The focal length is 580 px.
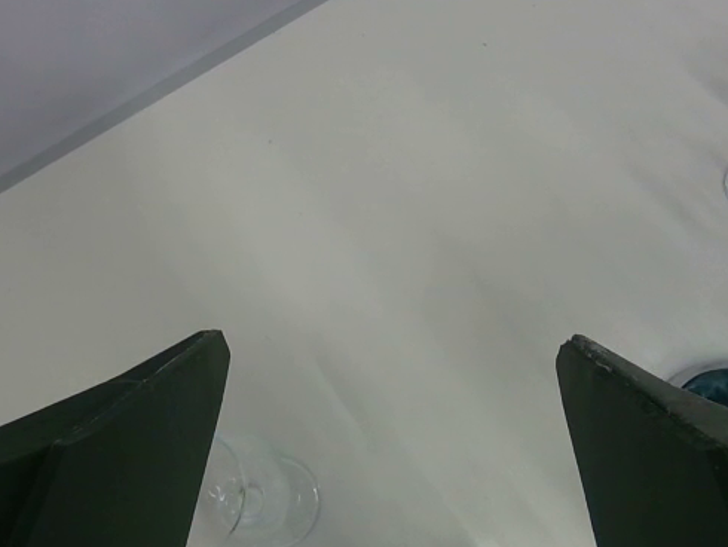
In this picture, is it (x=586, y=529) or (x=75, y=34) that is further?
(x=75, y=34)

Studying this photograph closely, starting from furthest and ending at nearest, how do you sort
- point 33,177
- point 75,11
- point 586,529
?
1. point 33,177
2. point 75,11
3. point 586,529

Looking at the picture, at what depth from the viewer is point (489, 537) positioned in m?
0.437

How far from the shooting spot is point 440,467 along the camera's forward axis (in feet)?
1.508

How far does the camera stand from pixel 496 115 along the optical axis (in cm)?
58.1

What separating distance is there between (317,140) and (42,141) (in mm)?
299

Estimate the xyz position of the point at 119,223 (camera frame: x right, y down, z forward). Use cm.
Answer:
(-24.0, -4.9, 57.7)

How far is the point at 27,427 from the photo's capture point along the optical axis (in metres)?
0.089

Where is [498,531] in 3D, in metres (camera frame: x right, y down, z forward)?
(0.103, 0.197, 0.438)

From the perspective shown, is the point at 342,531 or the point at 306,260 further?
the point at 306,260

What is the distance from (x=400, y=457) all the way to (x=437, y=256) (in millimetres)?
179

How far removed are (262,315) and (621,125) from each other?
393 mm

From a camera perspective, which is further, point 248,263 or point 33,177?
point 33,177

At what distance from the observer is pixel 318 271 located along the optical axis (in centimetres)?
53.5

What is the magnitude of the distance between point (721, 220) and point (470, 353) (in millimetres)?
263

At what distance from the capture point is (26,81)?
0.569m

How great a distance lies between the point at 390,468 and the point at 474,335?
0.132m

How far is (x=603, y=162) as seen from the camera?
0.548 m

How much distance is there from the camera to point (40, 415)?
94 millimetres

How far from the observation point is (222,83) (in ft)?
2.070

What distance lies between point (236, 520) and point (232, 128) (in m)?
0.377

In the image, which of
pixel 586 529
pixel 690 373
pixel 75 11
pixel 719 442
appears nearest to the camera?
pixel 719 442

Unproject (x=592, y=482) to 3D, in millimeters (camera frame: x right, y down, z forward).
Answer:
(49, 45, 122)
